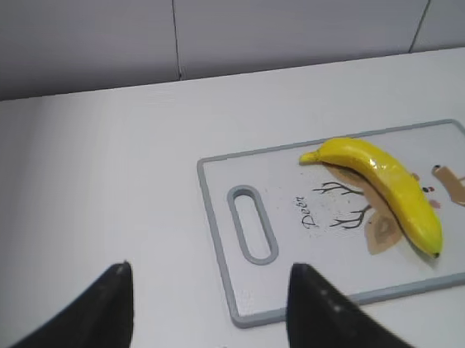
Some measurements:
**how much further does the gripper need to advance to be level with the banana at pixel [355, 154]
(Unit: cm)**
37.0

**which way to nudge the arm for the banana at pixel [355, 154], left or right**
right

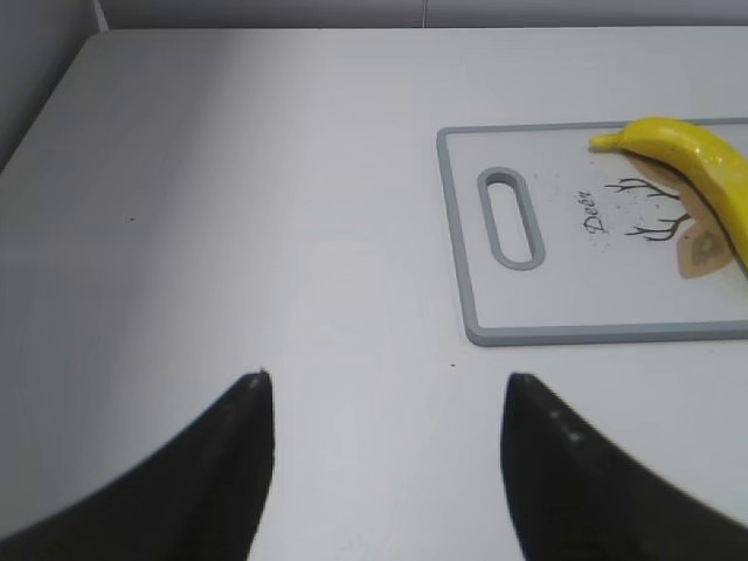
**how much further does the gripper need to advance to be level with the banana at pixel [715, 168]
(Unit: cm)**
34.2

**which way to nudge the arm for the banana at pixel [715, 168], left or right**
right

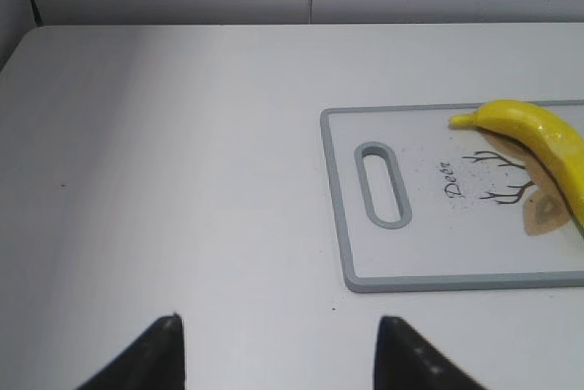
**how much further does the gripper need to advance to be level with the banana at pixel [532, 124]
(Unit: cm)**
36.7

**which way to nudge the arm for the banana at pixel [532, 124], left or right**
right

